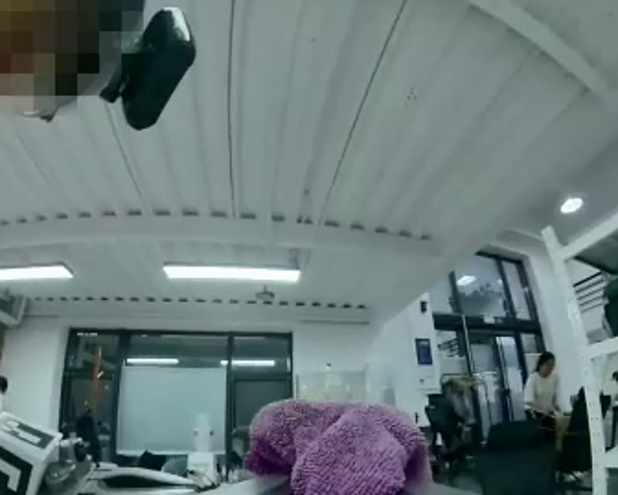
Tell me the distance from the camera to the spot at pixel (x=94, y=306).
Its depth is about 3.67 m.
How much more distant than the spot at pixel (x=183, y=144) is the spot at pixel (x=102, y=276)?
Roughly 1.33 m.
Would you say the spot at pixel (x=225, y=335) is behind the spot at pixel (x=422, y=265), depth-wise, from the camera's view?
yes
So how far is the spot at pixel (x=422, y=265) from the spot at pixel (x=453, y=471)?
That's roughly 2.93 m.
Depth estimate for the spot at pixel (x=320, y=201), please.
Maybe 2.31 m.
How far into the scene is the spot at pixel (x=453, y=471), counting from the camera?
2.67 m.
